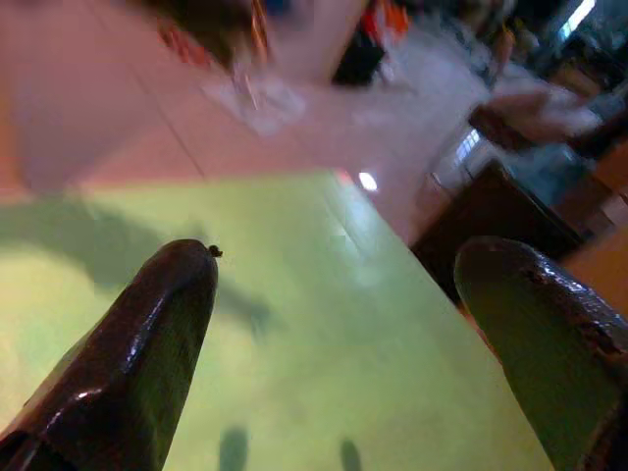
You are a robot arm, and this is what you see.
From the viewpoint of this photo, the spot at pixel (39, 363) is 248 millimetres away.
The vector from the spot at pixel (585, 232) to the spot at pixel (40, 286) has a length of 912 millimetres.
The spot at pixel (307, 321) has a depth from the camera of 366 millimetres.
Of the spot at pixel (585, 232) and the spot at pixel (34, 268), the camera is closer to the spot at pixel (34, 268).
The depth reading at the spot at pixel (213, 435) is 266 millimetres.
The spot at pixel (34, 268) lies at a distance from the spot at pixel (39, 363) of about 75 millimetres.
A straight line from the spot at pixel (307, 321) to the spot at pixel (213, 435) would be 131 millimetres long.
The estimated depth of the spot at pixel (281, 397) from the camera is 305 millimetres.
